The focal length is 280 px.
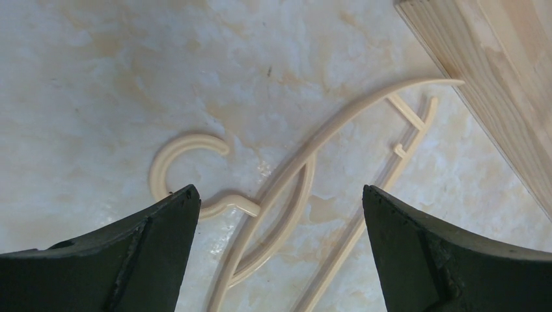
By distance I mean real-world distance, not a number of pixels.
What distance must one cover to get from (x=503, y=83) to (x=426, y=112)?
6.8cm

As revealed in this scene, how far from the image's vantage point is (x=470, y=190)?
36.3cm

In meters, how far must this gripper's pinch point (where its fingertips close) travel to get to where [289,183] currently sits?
0.097

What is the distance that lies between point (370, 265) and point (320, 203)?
11.1 cm

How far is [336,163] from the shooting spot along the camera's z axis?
10.29 inches

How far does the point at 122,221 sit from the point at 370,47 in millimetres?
237

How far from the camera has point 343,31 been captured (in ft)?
0.769

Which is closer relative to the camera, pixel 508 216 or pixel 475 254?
pixel 475 254

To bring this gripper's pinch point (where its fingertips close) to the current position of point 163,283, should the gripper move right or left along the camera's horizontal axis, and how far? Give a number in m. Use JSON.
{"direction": "left", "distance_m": 0.043}

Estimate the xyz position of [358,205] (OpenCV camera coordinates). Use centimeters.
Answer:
(8.0, 5.0, 28.6)

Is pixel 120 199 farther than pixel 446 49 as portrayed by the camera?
No

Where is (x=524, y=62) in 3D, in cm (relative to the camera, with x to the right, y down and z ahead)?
(29.7, -11.5, 33.9)

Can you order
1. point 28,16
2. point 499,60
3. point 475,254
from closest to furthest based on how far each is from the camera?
point 475,254
point 28,16
point 499,60

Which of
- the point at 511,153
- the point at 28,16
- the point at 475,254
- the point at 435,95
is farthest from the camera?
the point at 511,153

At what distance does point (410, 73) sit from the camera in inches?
10.84

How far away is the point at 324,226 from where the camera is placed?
0.894 ft

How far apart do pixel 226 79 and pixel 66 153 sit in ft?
0.370

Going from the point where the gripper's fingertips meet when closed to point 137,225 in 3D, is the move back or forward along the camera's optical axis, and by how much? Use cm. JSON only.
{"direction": "back", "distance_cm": 5.9}

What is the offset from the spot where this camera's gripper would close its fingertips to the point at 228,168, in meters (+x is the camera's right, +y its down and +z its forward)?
(-0.040, -0.009, 0.070)

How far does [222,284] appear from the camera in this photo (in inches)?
9.42

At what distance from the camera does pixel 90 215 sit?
0.186 metres

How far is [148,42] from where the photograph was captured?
0.584 ft

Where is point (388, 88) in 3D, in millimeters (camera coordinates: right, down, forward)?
(102, -64, 266)

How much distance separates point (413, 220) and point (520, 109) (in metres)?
0.273

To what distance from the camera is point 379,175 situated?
28.9cm

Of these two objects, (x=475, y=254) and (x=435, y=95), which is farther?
(x=435, y=95)

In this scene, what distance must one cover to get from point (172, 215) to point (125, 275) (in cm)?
3.4
